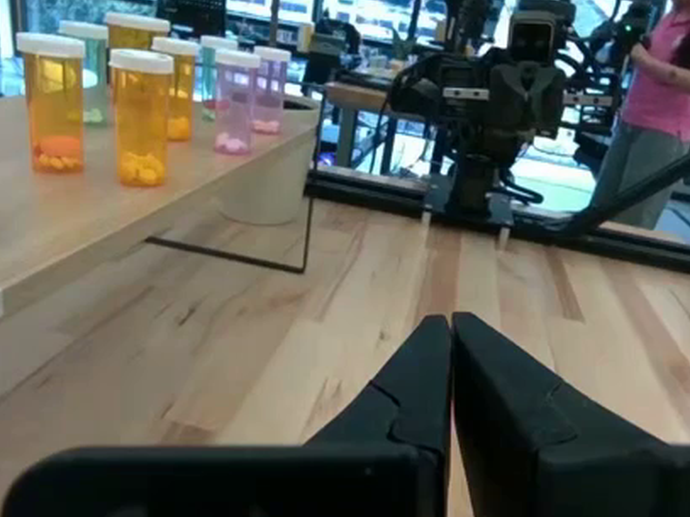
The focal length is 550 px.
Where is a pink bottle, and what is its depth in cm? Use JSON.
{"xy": [234, 65], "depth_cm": 33.1}
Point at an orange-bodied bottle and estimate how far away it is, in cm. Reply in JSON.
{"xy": [50, 51], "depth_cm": 24.4}
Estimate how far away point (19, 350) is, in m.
0.364
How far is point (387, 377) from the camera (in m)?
0.077
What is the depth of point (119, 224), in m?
0.224
